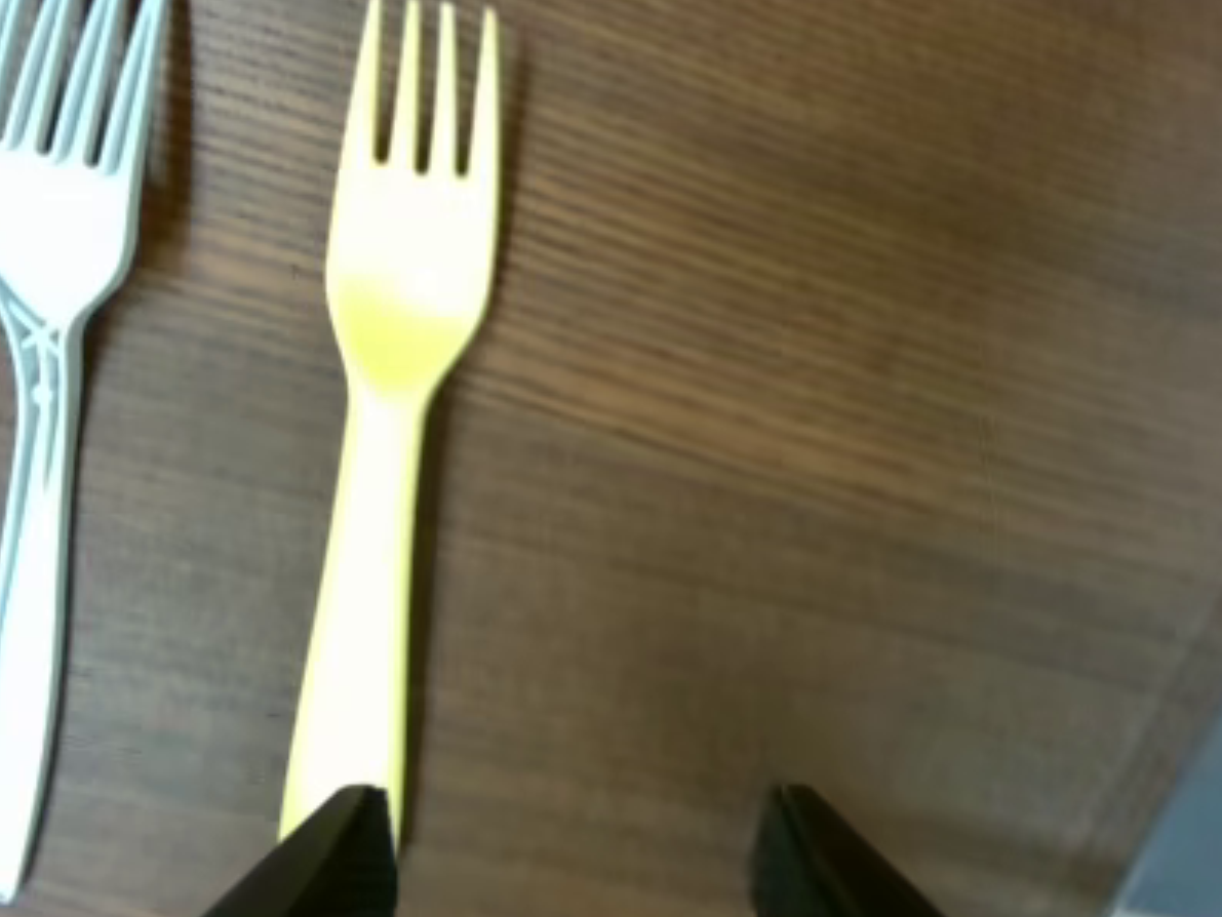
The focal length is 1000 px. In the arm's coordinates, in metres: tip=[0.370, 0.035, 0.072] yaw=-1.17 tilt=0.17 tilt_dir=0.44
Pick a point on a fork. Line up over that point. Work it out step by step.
Fork: pixel (47, 152)
Going straight down, the gripper lands at: (584, 539)
Error right in the picture: about -0.081 m
Error up in the picture: about 0.063 m
Picture right, in the arm's axes = (cos(yaw), sin(yaw)) = (cos(-1.17), sin(-1.17)) = (0.390, -0.921)
Picture up, in the arm's axes = (-sin(yaw), cos(yaw)) = (0.921, 0.390)
Move = error right * picture right + error up * picture up = -0.081 * (0.390, -0.921) + 0.063 * (0.921, 0.390) = (0.026, 0.099) m
New position = tip + move = (0.370, 0.035) + (0.026, 0.099) = (0.396, 0.134) m
Distance to move = sqrt(0.026^2 + 0.099^2) = 0.102 m
Lined up to begin with (within 0.02 m)? 0.102 >= 0.02, so no
